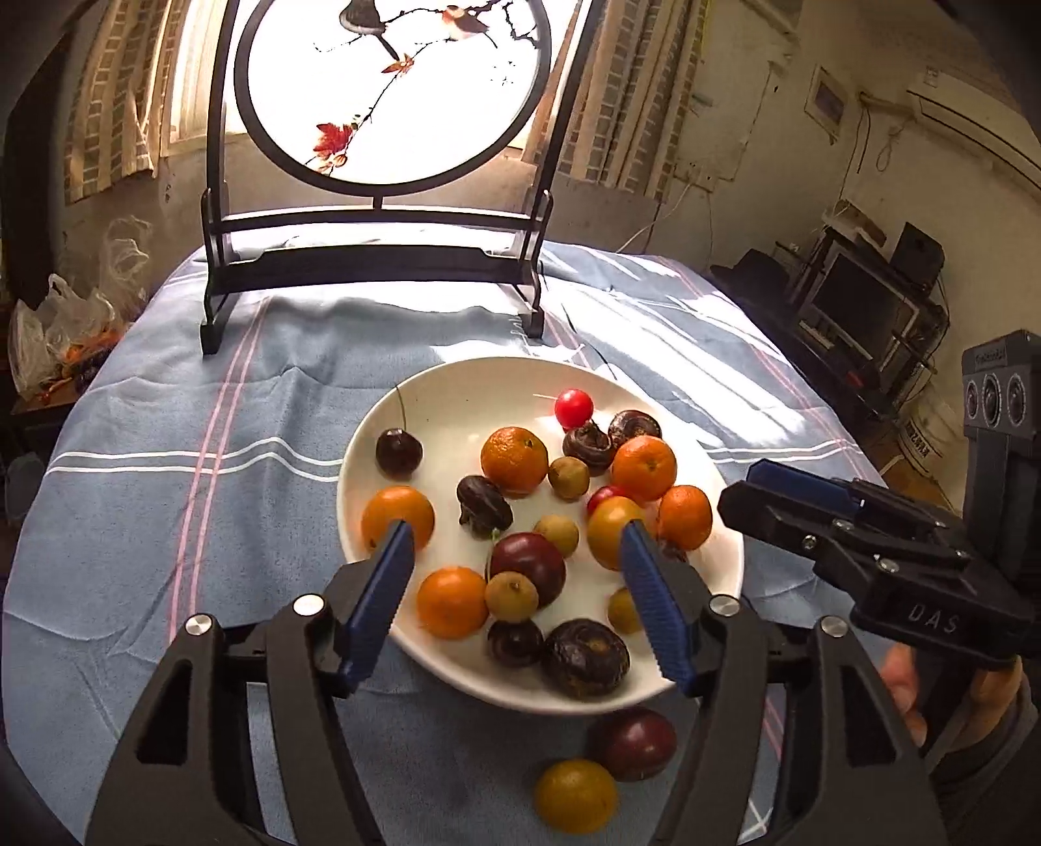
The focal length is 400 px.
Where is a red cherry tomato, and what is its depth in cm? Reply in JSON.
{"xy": [573, 405], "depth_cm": 29.6}
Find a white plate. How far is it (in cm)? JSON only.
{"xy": [456, 404], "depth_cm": 28.8}
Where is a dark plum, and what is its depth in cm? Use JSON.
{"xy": [633, 744], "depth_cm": 13.1}
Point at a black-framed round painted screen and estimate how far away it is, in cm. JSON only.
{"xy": [384, 98], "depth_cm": 25.8}
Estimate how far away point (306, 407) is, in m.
0.268
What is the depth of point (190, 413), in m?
0.236
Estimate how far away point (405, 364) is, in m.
0.341
